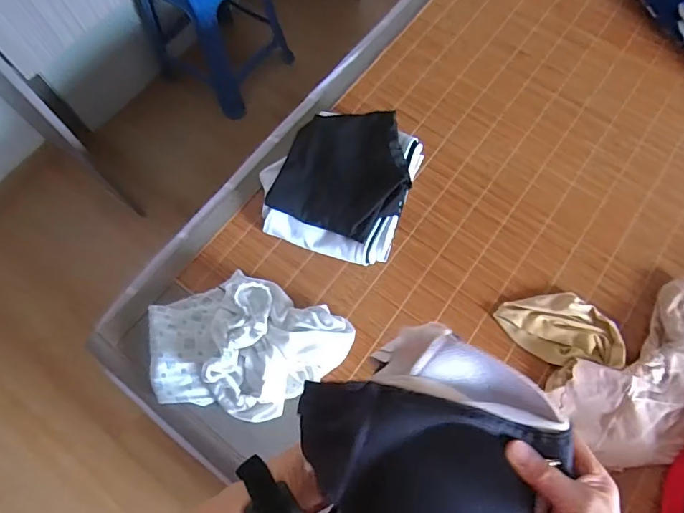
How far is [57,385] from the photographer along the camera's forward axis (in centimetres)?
126.8

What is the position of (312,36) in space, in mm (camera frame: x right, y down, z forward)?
(-105, -800, 1671)

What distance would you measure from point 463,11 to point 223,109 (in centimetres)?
86.3

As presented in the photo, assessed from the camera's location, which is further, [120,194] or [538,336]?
[120,194]

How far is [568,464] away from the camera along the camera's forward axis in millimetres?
326

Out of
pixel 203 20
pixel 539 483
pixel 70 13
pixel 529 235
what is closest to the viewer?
pixel 539 483

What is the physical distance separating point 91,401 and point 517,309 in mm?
1154

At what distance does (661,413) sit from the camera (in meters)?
0.673

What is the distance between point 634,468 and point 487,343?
256 mm

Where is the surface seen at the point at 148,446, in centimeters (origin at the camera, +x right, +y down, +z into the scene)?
(-54.0, 53.0, 128.3)

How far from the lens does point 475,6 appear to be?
1010mm

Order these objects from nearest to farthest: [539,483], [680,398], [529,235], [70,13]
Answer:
1. [539,483]
2. [680,398]
3. [529,235]
4. [70,13]

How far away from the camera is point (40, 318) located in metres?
1.318

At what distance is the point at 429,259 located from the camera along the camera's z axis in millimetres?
798

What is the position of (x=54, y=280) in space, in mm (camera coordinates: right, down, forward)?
(-845, 71, 1355)

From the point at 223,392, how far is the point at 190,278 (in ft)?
0.670

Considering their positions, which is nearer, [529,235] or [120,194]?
[529,235]

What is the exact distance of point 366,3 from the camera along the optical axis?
182.8 cm

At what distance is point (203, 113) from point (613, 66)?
46.55 inches

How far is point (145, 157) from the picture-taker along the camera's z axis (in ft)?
4.845

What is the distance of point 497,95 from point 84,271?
48.30 inches

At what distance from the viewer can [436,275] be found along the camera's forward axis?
787 millimetres

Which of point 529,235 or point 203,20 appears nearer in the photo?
point 529,235
